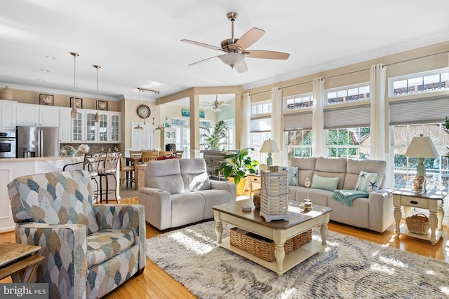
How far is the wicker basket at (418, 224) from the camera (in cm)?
314.3
